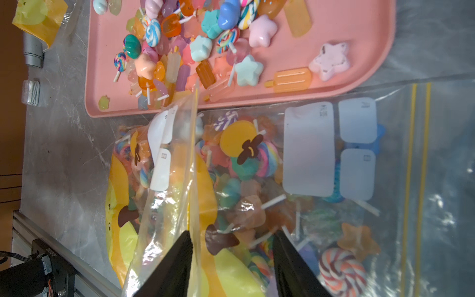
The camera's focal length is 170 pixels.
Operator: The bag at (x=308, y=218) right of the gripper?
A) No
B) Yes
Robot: B
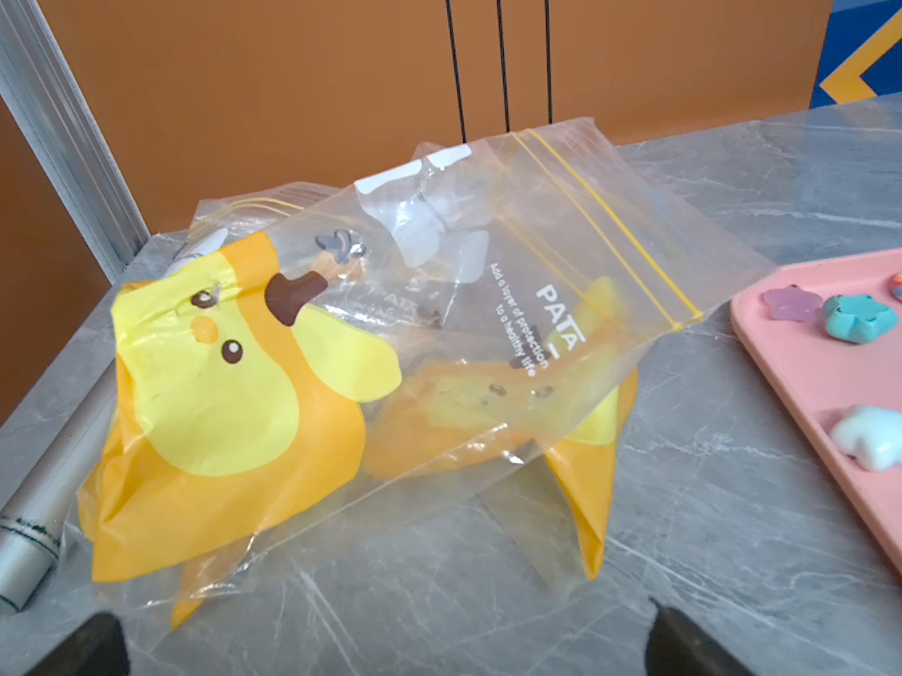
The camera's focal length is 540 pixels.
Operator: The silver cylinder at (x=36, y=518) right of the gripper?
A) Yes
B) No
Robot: B
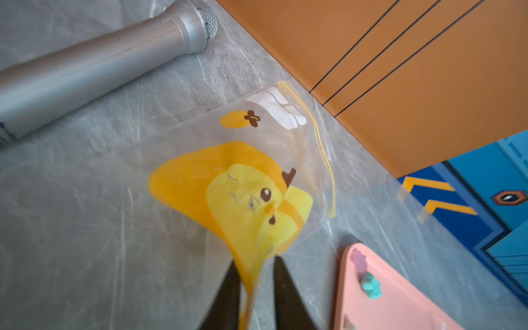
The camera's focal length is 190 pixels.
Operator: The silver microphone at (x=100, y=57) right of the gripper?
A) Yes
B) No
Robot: B
